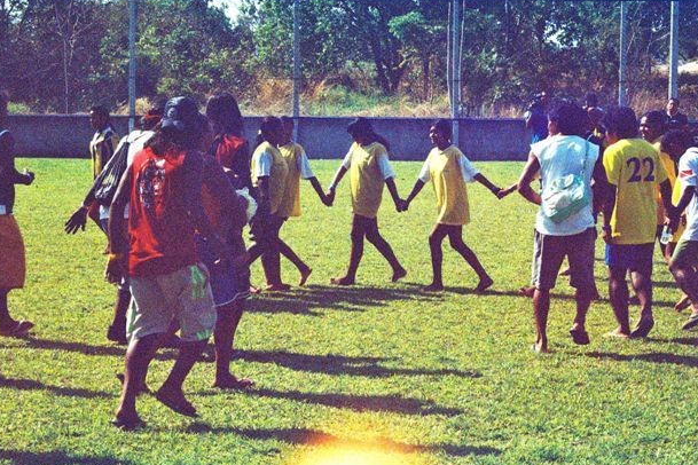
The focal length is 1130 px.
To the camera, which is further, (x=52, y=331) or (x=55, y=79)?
(x=55, y=79)

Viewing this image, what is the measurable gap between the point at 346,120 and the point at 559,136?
17.6 metres

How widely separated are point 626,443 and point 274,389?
215cm

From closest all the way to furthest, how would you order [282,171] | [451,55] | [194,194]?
1. [194,194]
2. [282,171]
3. [451,55]

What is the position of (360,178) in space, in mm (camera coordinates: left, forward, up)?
(-112, 11085, 534)

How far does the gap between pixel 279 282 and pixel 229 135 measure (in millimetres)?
3117

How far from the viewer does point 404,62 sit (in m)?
25.6

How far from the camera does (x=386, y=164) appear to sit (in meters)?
11.1

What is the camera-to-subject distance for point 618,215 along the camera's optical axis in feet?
27.2

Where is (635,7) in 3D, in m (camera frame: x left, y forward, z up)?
(-6.05, 23.87, 4.76)

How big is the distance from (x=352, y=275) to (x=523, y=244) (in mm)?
3535

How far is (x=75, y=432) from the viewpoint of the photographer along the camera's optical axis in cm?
586

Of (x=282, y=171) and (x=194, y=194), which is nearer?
(x=194, y=194)

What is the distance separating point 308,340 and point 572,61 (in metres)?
18.4

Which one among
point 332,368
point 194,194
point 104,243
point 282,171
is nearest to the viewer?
point 194,194

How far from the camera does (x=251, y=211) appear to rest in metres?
6.62

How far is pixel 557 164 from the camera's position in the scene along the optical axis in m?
7.76

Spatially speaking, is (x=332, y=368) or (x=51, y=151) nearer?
(x=332, y=368)

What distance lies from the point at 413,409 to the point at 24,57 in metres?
20.5

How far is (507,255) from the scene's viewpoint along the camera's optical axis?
42.2 feet

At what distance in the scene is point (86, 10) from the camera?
24.8 meters

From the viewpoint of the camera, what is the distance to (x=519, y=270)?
11.9 meters

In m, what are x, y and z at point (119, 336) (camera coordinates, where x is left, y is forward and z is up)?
(1.67, 8.23, -0.75)
